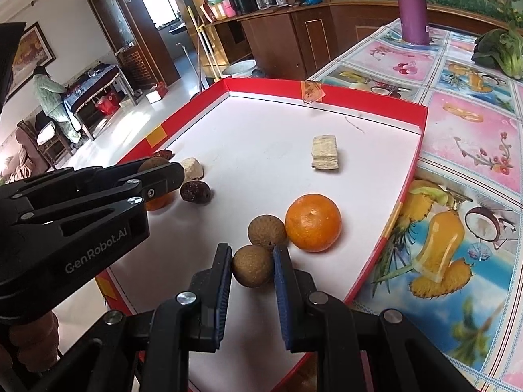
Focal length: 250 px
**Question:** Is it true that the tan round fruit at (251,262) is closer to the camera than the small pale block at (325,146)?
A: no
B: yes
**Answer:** B

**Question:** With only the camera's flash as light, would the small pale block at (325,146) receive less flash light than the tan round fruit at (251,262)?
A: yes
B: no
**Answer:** A

